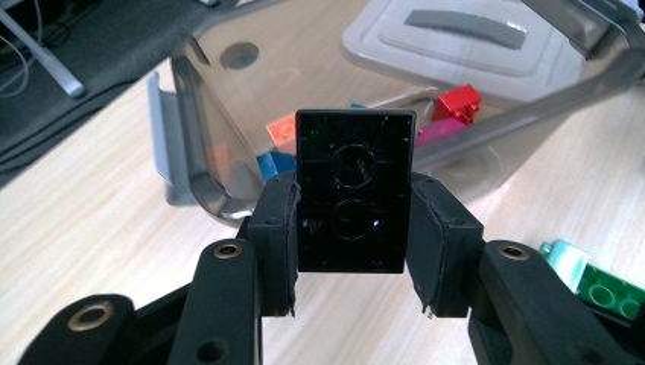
> The spot at pixel (107,231) is how far from the camera? [millimeters] Leave out the unit.
300
> Which has the larger distance to the camera, the spot at pixel (228,96) or the spot at pixel (417,111)?
spot at pixel (417,111)
> Range to the spot at pixel (127,285)? [millimeters] Leave out the unit.
271
> How much distance lies between the spot at pixel (228,96) and the spot at pixel (52,227), point to point? [millimeters] Leave out the unit.
221
> The spot at pixel (417,111) to the spot at pixel (107,231), how far? [millimeters] Leave out the unit.
311
